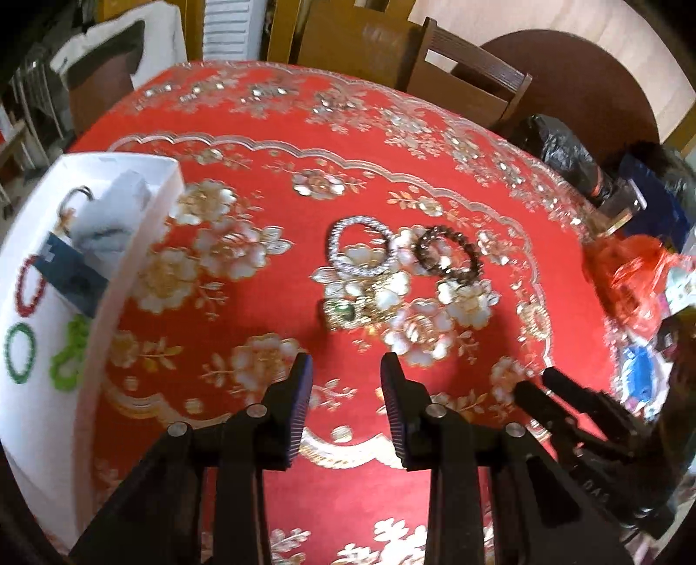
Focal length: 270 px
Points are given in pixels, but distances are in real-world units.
[request] Measure how far the point at <473, 164> and the point at <253, 139> are from each other.
[reply] 307 mm
[request] What depth does the camera see the point at <235, 376> at?
[reply] 155 mm
[request] how far is the point at <294, 128> from the point at <279, 475> in real life
[reply] 335 mm
[request] Estimate the camera's range to the point at <279, 475>.
[reply] 136 mm
[request] I'm wondering how far the point at <235, 376> is from the point at <496, 245>.
[reply] 292 mm
[request] Need to know if the point at <253, 139> is further from the camera than the point at <473, 164>. Return a boolean.
[reply] false
[request] Is the point at <496, 245> nearer to the point the photo was taken from than the point at <270, 269>? Return a boolean.
[reply] false
